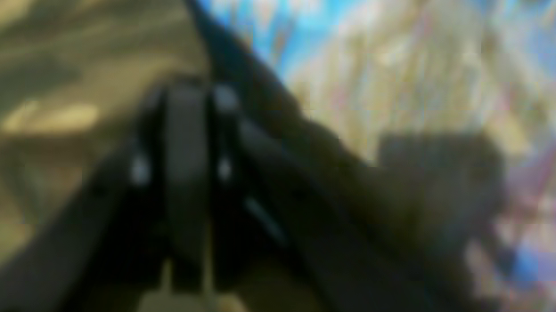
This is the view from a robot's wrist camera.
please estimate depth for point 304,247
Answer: 73mm
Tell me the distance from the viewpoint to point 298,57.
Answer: 201mm
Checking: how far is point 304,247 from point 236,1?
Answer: 146mm
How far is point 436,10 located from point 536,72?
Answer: 47mm
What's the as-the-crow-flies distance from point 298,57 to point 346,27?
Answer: 22mm
